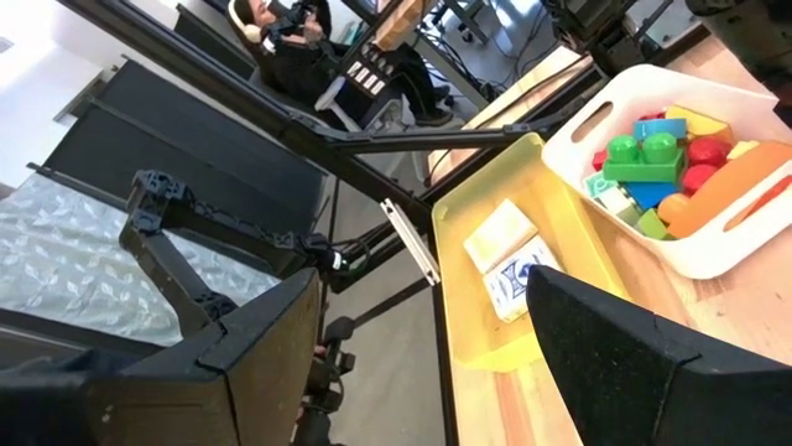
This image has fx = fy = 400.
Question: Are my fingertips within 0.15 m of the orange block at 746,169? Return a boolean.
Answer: false

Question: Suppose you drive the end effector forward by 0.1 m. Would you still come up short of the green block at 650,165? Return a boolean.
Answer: true

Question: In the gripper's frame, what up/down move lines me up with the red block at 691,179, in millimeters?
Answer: The gripper's vertical error to the red block at 691,179, expressed in its own frame, is 36 mm down.

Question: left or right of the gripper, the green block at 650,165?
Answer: For the green block at 650,165, it's right.

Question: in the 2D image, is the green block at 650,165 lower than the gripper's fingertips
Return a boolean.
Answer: False.

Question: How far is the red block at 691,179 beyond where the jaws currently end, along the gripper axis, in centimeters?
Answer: Estimated 25.3 cm.

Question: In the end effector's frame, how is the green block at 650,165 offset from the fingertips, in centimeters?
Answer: Go 23.2 cm to the right, 2.9 cm down and 27.8 cm forward.

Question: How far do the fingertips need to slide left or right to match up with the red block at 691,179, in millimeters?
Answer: Close to 256 mm to the right.

